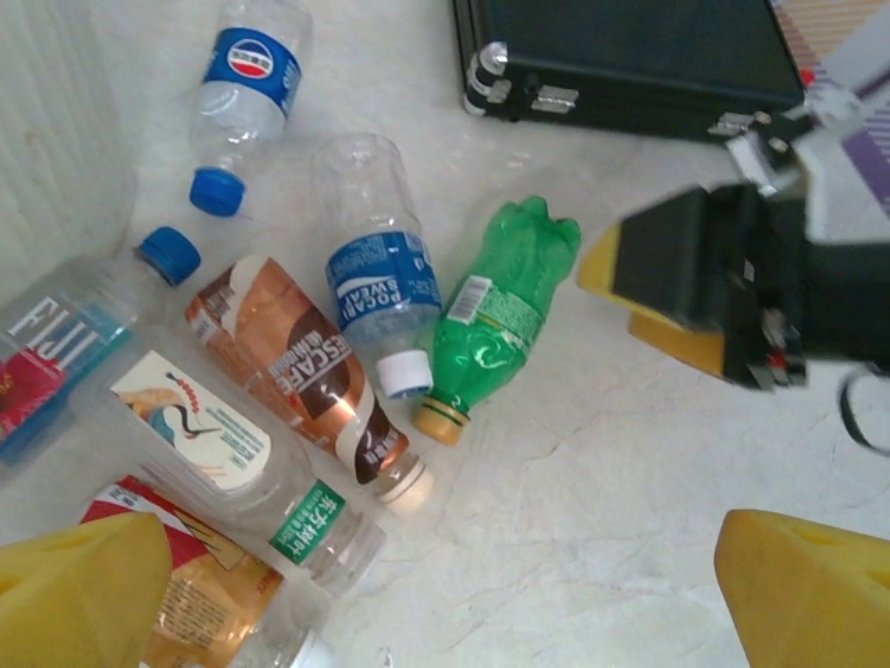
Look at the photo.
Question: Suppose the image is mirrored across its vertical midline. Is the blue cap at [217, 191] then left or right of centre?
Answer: right

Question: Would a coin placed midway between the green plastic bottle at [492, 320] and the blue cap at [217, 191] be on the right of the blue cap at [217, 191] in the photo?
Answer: yes

